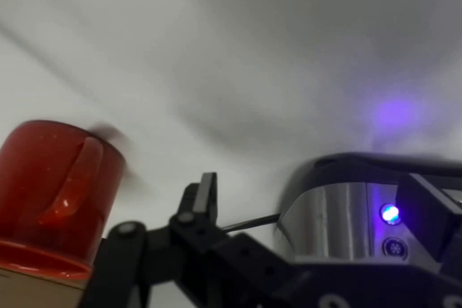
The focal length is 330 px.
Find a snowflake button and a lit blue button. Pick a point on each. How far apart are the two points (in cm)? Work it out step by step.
Snowflake button: pixel (395, 247), depth ~ 15.4 cm
Lit blue button: pixel (390, 214), depth ~ 16.3 cm
Gap across the image ~ 1.4 cm
Depth gap = 16.3 - 15.4 = 0.9 cm
Straight-line distance = sqrt(gap across the image**2 + depth gap**2) = sqrt(1.4**2 + 0.9**2) = 1.7 cm
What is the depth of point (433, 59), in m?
0.126
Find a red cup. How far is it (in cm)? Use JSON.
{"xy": [43, 188], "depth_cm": 18.3}
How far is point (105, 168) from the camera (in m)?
0.212
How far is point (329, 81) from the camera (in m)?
0.144
